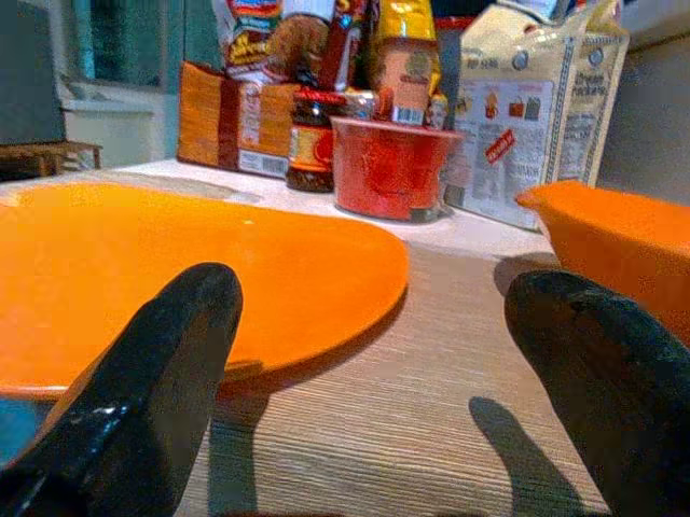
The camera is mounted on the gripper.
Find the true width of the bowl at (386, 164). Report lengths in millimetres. About 98 mm
